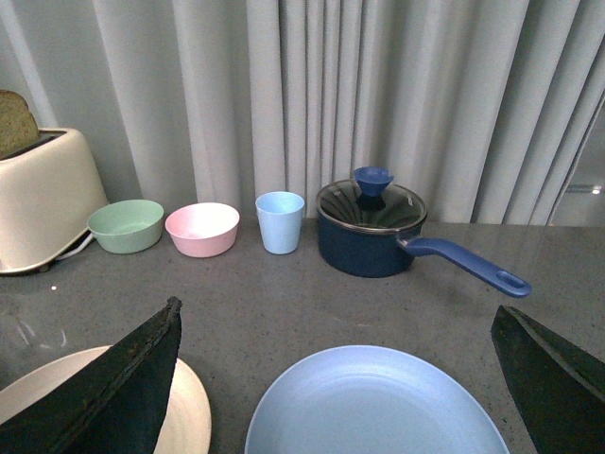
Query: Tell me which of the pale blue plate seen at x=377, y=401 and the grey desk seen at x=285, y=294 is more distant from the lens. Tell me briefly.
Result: It's the grey desk.
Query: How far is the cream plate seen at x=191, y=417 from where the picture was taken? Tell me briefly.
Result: Roughly 33.6 centimeters.
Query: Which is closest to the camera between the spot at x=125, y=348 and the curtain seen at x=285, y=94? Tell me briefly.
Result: The spot at x=125, y=348 is the nearer one.
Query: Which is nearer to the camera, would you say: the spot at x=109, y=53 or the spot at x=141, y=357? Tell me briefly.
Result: That's the spot at x=141, y=357.
